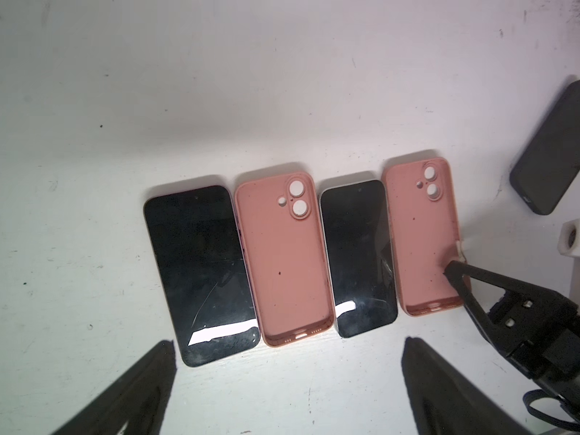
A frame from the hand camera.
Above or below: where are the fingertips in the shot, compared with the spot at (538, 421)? The fingertips appear above the spot at (538, 421) in the shot.
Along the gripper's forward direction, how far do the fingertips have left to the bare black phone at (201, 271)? About 11.1 centimetres.
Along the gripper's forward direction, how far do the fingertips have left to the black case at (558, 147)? About 23.8 centimetres.
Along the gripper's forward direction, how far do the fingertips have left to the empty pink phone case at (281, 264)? About 12.9 centimetres.
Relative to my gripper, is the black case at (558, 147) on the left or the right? I'm going with right.
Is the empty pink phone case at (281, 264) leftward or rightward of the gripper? Going by the photo, left.
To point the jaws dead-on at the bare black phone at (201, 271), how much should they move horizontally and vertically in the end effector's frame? The sideways and vertical offset from the gripper's axis to the bare black phone at (201, 271) is 8.1 centimetres to the left and 5.3 centimetres down.
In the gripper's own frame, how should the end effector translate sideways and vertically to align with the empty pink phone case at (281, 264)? Move 1.0 centimetres to the left and 5.9 centimetres down.
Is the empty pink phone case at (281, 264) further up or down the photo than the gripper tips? The empty pink phone case at (281, 264) is further up in the photo.
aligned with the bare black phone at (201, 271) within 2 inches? No
